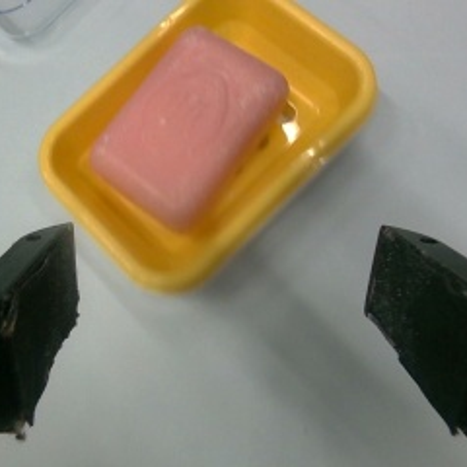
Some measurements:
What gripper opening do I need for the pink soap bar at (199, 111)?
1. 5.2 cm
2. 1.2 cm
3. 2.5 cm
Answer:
1
